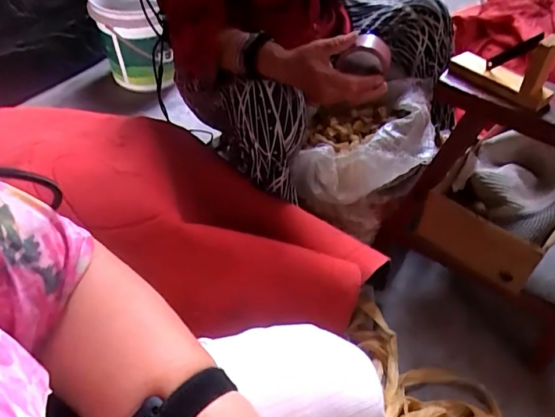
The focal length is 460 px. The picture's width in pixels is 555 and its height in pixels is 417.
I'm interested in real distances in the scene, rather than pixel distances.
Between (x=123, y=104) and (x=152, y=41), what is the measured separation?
0.963 feet

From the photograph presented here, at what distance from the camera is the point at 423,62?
100.5 cm

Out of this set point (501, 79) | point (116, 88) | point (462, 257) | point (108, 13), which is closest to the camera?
point (501, 79)

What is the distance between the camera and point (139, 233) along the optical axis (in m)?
0.665

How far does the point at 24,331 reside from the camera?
273mm

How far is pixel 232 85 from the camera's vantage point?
716 millimetres

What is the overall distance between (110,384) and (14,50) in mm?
1182

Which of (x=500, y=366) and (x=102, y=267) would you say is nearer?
(x=102, y=267)

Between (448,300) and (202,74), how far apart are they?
61.8 cm

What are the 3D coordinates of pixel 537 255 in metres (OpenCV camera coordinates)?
(0.416, 0.076, 0.738)

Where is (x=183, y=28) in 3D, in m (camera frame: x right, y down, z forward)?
(-0.152, -0.292, 0.748)

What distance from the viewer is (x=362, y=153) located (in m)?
0.872

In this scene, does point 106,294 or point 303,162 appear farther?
point 303,162

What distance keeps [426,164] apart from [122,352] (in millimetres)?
741

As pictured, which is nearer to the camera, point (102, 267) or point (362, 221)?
point (102, 267)

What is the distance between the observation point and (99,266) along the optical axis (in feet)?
1.047

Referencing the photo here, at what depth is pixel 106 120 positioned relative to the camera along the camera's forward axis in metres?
0.853

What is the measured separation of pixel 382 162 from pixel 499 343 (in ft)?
1.302

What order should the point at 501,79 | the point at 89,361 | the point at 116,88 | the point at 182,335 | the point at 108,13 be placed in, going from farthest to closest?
the point at 116,88
the point at 108,13
the point at 501,79
the point at 182,335
the point at 89,361

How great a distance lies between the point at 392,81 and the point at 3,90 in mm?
961

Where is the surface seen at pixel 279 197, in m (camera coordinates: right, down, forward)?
(0.004, -0.019, 0.823)

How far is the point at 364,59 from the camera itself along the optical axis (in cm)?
63.3

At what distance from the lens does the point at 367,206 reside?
3.037 feet
